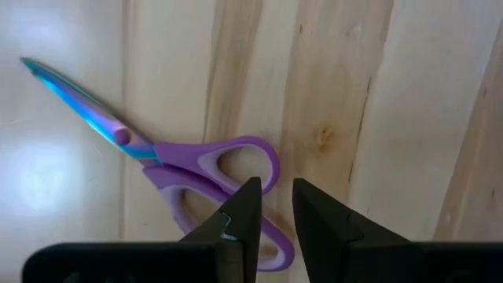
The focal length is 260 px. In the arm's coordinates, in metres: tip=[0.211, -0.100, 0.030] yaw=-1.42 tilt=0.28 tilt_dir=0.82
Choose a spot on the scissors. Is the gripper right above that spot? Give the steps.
Scissors: at (181, 166)
Where the gripper would land: (281, 175)
Error right in the image ≈ -0.055 m
Error up in the image ≈ 0.002 m
Image right, in the arm's axes = (cos(yaw), sin(yaw)) = (cos(-1.42), sin(-1.42)) = (0.150, -0.989)
Image up, in the arm's axes = (-sin(yaw), cos(yaw)) = (0.989, 0.150)
Move = error right × image right + error up × image up = -0.055 × (0.150, -0.989) + 0.002 × (0.989, 0.150) = (-0.006, 0.055) m
Goal = tip + move = (0.211, -0.100) + (-0.006, 0.055) = (0.205, -0.045) m
Length of the move = √((-0.006)² + 0.055²) = 0.055 m
Lined up (within 0.02 m)? 0.055 ≥ 0.02, so no
